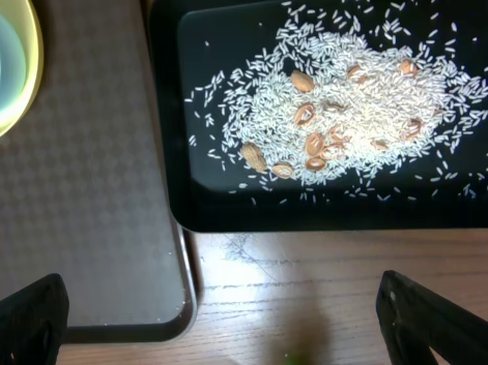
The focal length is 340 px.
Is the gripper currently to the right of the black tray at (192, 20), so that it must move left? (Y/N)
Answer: Y
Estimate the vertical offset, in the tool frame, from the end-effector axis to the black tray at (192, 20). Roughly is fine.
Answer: It's 8 centimetres up in the gripper's frame.
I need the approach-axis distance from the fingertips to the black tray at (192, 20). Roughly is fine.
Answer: The black tray at (192, 20): 23 centimetres.
